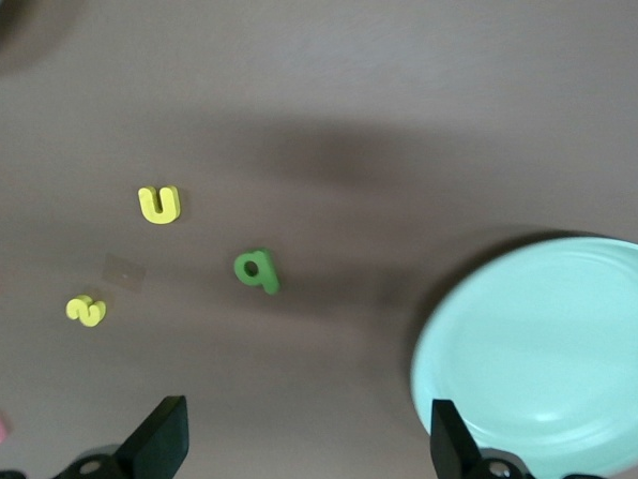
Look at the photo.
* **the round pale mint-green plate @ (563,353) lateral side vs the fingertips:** right
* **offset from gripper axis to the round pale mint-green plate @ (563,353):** 17.0 cm right; 2.2 cm down
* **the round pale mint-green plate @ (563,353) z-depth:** 29.1 cm
